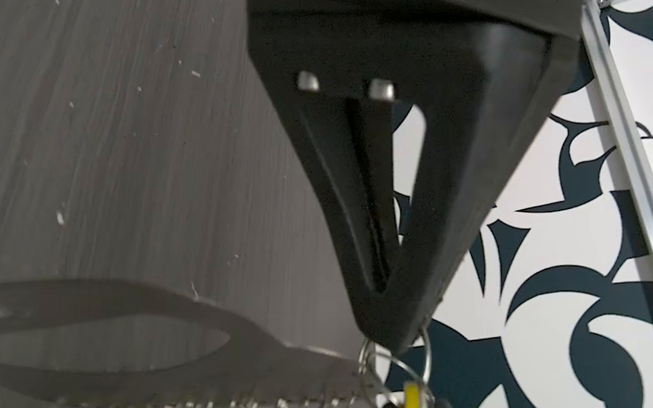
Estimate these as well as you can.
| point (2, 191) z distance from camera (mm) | 297 |
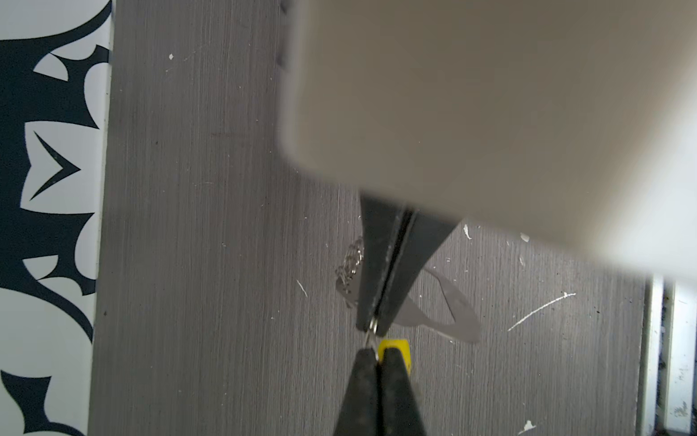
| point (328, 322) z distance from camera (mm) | 388 |
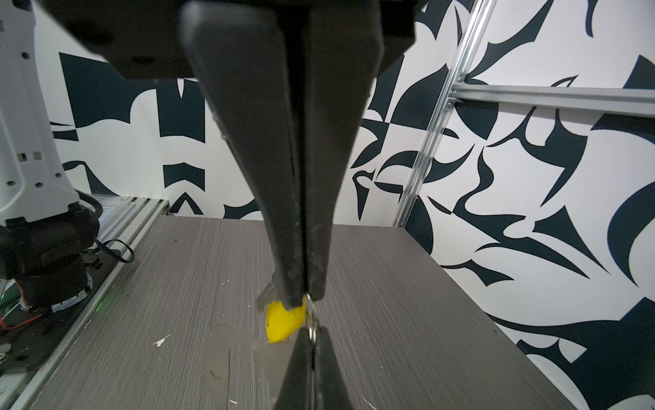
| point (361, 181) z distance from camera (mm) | 733 |
